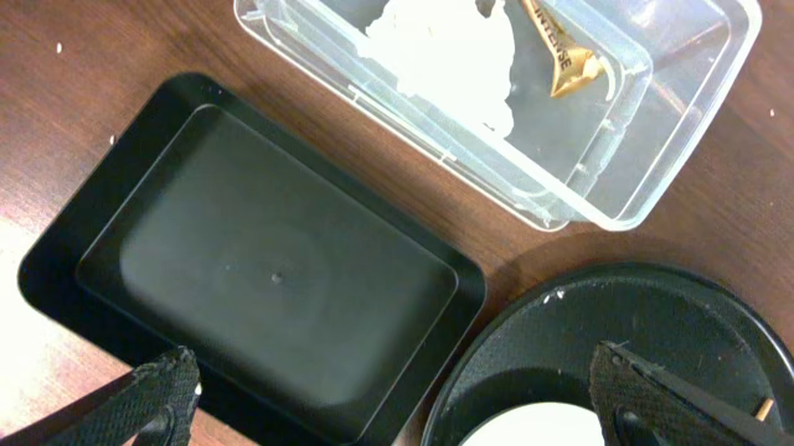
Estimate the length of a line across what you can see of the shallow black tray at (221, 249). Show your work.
True size ≈ 28.0 cm
Edges: (93, 172), (421, 397)
Apparent size = √((421 − 93)² + (397 − 172)²) = 398 px
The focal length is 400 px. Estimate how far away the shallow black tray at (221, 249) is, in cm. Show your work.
Distance = focal length × true size ÷ apparent size = 400 × 28.0 ÷ 398 = 28.1 cm
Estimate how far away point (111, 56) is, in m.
0.297
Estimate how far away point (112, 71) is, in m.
0.297
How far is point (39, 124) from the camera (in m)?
0.289
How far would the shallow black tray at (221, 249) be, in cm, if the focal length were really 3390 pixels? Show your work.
Distance = focal length × true size ÷ apparent size = 3390 × 28.0 ÷ 398 = 238.5 cm
